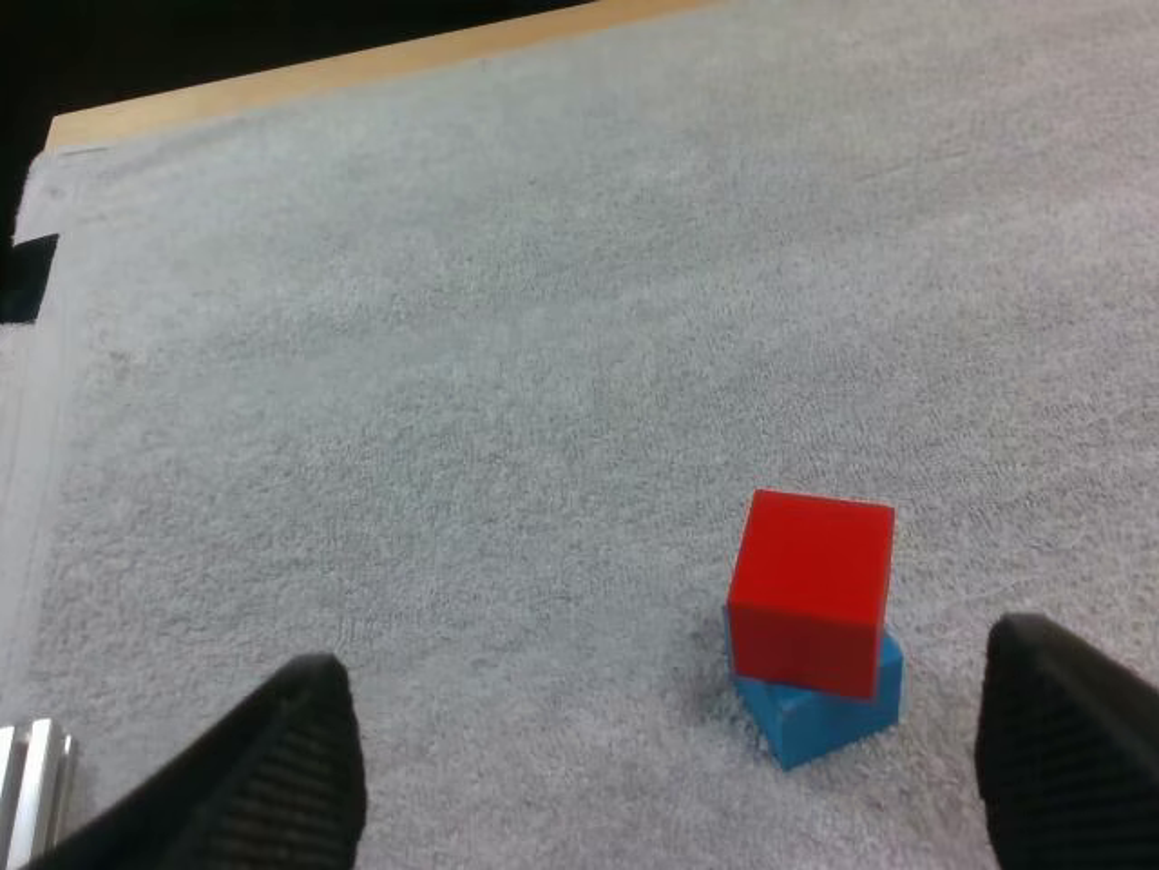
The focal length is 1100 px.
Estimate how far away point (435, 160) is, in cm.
45.0
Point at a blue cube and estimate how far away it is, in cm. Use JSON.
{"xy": [803, 724], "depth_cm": 23.9}
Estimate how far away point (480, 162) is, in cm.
44.2
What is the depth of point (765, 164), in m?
0.408
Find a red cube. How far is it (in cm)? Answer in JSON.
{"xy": [799, 617], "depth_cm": 22.0}
